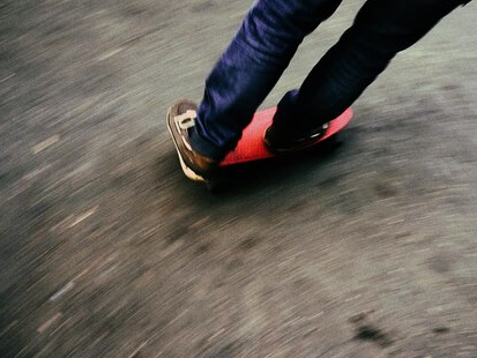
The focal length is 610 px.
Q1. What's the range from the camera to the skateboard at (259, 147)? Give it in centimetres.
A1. It's about 197.5 cm away.

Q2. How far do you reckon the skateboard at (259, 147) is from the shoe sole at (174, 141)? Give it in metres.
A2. Looks like 0.269 m.

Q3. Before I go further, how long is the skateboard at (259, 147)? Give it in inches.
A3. About 22.9 in, I think.

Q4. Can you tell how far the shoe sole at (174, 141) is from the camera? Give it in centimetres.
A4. Somewhere near 191.9 cm.

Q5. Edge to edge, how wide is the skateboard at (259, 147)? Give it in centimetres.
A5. About 15.2 cm, judging by the image.

